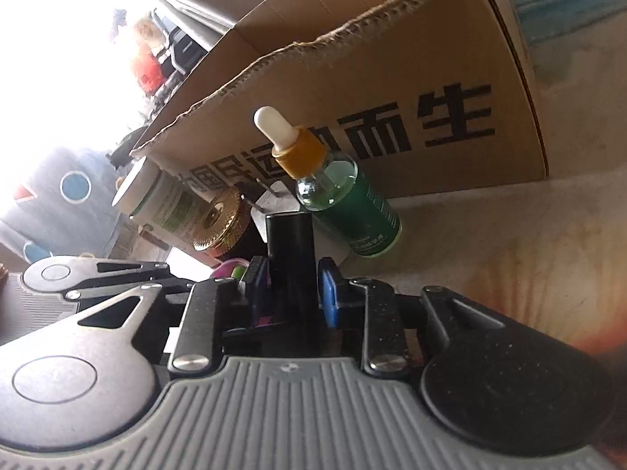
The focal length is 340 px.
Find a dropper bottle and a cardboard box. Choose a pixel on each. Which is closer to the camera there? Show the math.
Dropper bottle: pixel (333, 189), depth ~ 17.3 cm
Cardboard box: pixel (413, 76), depth ~ 12.9 cm
Compare the depths: 12.9 < 17.3
Closer: cardboard box
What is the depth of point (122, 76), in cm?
216.7
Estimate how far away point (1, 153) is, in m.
1.659
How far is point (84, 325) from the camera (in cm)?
6.7
